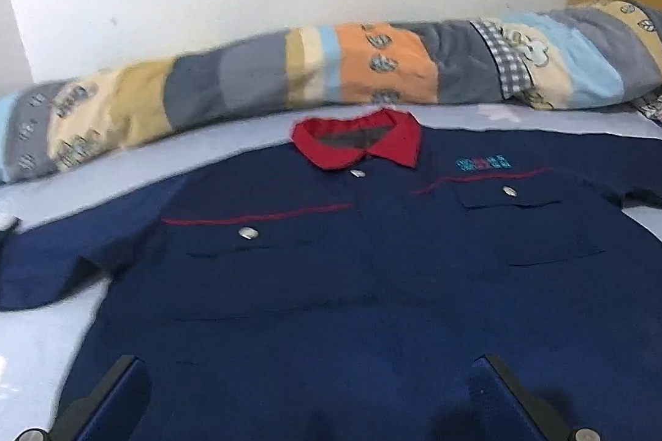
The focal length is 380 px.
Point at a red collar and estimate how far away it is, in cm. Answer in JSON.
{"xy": [358, 141], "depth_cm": 47.7}
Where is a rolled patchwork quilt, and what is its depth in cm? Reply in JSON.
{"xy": [328, 75], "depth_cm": 57.7}
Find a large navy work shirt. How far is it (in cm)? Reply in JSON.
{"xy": [358, 288], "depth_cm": 27.7}
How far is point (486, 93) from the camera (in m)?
0.562
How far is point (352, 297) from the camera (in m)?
0.271
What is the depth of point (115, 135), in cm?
61.3
